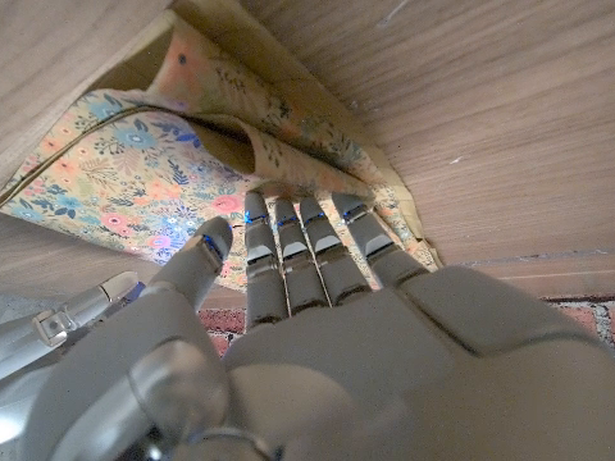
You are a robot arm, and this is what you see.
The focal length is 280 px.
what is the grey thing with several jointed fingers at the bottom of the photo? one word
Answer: hand
How far is the point at (x=168, y=141) from me, looking through this camera?
Answer: 10.6 cm.
Can you measure the point at (x=168, y=141) to the spot at pixel (x=183, y=156)?
Answer: 0.9 cm.
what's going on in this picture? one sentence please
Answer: a grey robot hand is reaching toward a folded, flower-patterned sheet of material lying against wood-grain panels, with some red brick showing behind.
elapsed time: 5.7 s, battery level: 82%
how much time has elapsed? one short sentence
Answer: 5.7 seconds have elapsed.
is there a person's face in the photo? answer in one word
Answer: no
